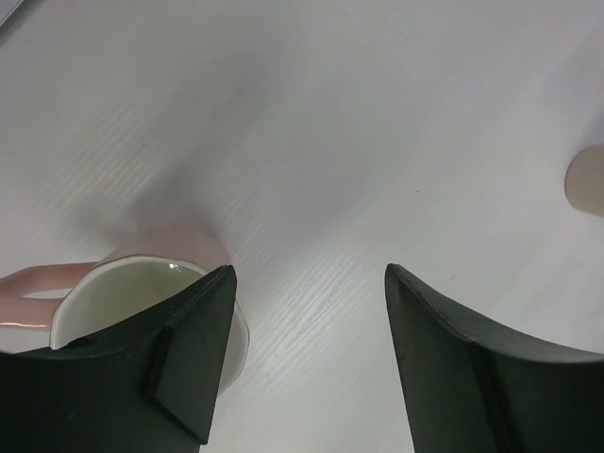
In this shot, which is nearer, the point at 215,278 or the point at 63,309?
the point at 215,278

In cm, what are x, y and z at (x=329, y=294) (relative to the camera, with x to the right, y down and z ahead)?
(1.9, 5.5, 30.1)

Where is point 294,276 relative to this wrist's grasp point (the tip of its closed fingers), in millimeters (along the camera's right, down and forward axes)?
(-10, 19, 142)

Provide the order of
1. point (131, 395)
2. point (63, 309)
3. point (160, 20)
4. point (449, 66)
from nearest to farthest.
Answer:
point (131, 395), point (63, 309), point (160, 20), point (449, 66)

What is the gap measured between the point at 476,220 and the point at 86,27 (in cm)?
32.0

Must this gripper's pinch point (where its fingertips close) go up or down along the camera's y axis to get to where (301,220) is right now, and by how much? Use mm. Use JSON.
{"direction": "up", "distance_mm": 24}

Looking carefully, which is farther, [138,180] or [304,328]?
[304,328]

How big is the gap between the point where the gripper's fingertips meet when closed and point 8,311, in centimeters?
13.2

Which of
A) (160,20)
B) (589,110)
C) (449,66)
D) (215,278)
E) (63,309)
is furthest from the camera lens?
(589,110)

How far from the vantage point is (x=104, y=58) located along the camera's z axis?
0.769 feet

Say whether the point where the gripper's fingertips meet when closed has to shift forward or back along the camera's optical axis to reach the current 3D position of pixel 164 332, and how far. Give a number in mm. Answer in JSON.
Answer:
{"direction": "back", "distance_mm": 67}

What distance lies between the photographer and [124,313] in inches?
7.55

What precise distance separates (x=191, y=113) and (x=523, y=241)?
0.30 metres

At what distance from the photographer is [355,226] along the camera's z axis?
0.29 meters

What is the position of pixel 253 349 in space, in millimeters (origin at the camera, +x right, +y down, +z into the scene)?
(-43, 98, 296)

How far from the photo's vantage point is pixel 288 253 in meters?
0.29

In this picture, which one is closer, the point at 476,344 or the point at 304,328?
the point at 476,344

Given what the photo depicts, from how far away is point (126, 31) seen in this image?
0.23m

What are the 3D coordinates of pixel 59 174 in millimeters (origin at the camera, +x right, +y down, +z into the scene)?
(-164, -35, 242)

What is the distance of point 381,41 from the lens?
0.27 metres

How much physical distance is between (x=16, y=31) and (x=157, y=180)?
4.63 inches

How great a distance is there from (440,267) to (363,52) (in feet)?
0.61

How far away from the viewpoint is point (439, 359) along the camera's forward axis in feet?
0.28

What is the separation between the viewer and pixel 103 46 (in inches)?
9.18

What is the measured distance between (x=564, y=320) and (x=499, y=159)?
0.18 meters

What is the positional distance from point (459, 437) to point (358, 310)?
9.24 inches

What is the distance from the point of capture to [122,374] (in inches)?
2.47
